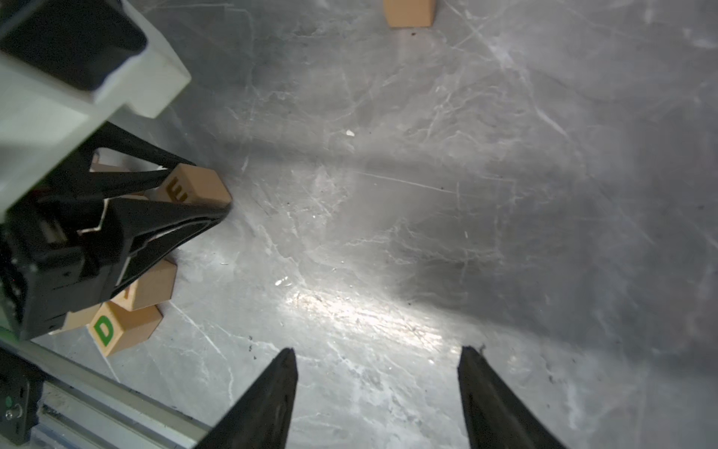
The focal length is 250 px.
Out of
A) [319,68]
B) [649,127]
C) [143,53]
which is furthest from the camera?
[319,68]

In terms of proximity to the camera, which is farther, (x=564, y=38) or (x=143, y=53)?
(x=564, y=38)

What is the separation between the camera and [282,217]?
0.19 m

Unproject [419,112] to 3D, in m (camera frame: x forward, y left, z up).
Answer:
(0.163, -0.032, 0.064)

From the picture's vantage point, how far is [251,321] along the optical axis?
19.9cm

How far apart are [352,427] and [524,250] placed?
161 mm

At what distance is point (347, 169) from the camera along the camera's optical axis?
0.18 m

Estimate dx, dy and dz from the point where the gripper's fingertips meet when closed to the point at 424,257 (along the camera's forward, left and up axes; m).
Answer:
(0.067, -0.034, 0.027)

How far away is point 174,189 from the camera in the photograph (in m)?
0.18

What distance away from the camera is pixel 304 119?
18.5 cm

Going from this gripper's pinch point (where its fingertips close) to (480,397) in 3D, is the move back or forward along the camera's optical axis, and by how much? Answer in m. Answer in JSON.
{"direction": "back", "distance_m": 0.024}

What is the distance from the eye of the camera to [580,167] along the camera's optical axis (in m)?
0.14

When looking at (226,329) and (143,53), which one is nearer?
(143,53)

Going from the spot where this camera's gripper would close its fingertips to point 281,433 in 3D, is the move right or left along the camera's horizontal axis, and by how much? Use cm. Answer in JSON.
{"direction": "left", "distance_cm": 3.2}

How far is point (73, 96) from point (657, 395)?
28.1cm

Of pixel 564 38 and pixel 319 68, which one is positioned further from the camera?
pixel 319 68

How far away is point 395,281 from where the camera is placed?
16.8 cm

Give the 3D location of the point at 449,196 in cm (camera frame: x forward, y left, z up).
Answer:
(15.8, -5.0, 1.3)

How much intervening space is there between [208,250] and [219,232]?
0.02m

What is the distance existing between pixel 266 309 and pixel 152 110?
0.14 metres

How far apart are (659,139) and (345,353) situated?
0.708 ft

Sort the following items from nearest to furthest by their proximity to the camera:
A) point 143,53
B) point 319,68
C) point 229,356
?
point 143,53
point 319,68
point 229,356

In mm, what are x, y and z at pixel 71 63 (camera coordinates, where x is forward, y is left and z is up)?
(84, 100, 48)

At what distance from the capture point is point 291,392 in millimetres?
98

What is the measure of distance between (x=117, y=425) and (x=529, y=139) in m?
0.41

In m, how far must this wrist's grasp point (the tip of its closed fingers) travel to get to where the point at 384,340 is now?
0.08

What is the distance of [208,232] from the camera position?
21.0cm
